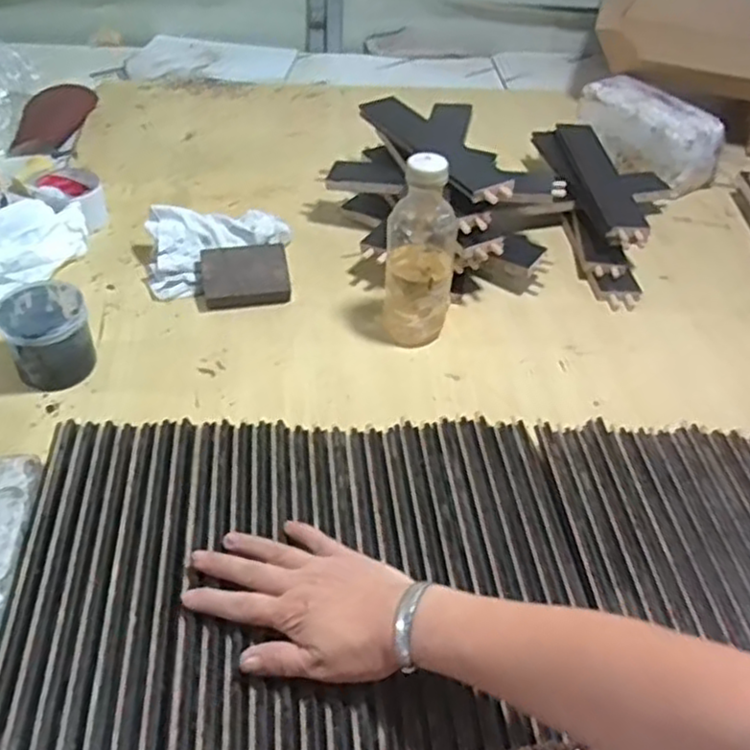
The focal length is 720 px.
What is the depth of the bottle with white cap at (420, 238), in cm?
77.7
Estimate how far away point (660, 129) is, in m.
1.098
